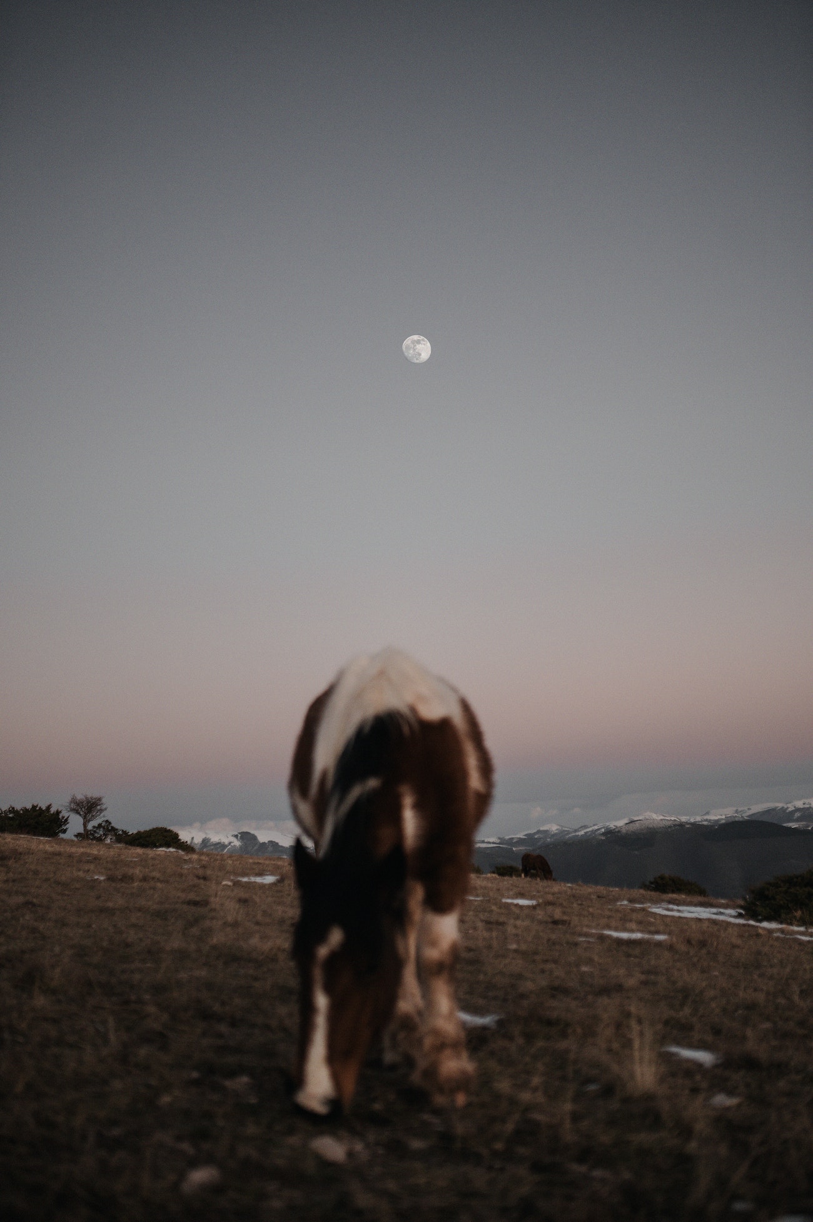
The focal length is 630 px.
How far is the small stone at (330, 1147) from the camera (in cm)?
299.2
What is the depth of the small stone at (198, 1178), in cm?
268.8
